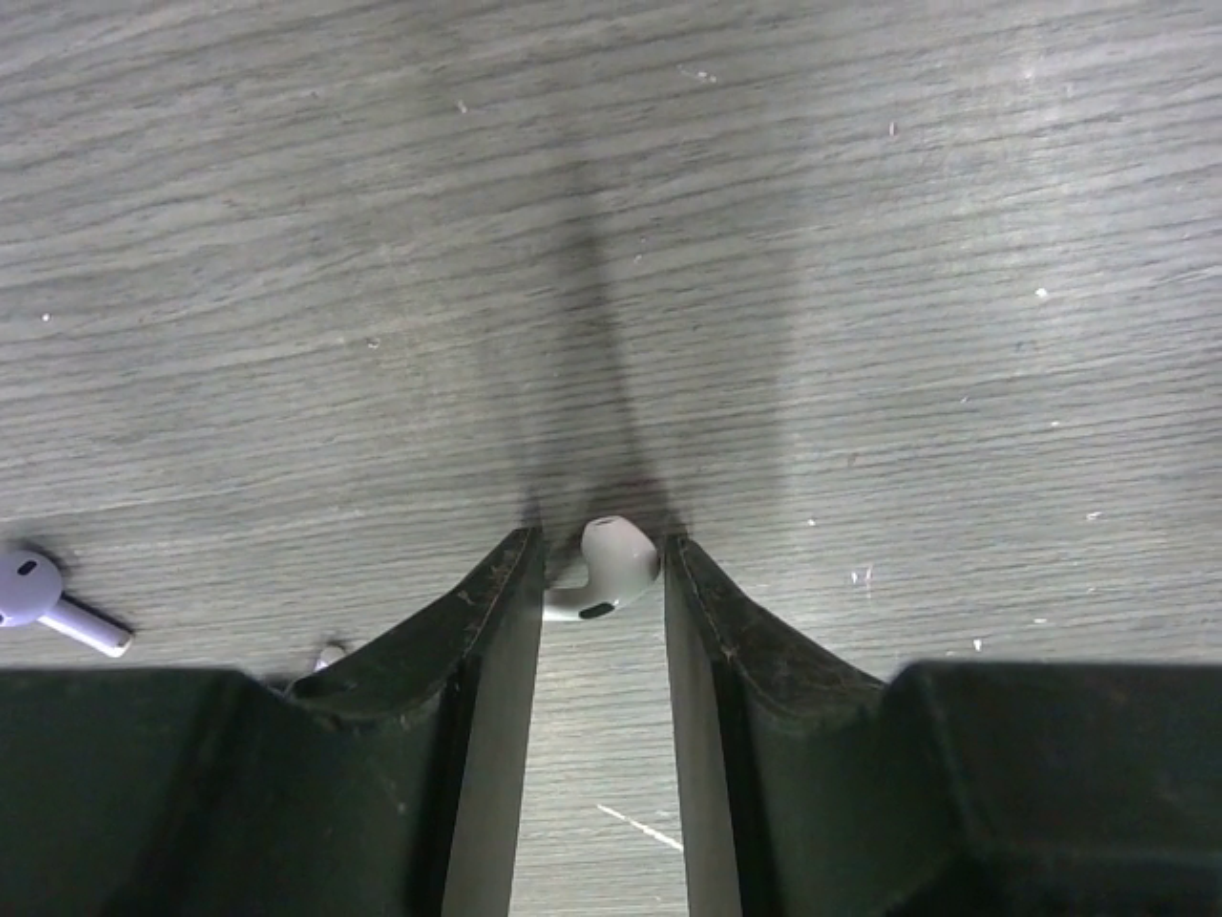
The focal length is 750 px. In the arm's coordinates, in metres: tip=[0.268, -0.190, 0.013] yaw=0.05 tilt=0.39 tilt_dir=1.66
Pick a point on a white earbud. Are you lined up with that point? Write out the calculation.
White earbud: at (621, 554)
Spot straight below the gripper: (600, 546)
Error right in the image ≈ 0.004 m
Error up in the image ≈ 0.001 m
Image right, in the arm's axes = (cos(yaw), sin(yaw)) = (cos(0.05), sin(0.05)) = (0.999, 0.050)
Image up, in the arm's axes = (-sin(yaw), cos(yaw)) = (-0.050, 0.999)
Move = error right × image right + error up × image up = 0.004 × (0.999, 0.050) + 0.001 × (-0.050, 0.999) = (0.004, 0.001) m
Target = tip + move = (0.268, -0.190) + (0.004, 0.001) = (0.272, -0.189) m
Length of the move = √(0.004² + 0.001²) = 0.004 m
Lined up (within 0.02 m)? 0.004 < 0.02, so yes
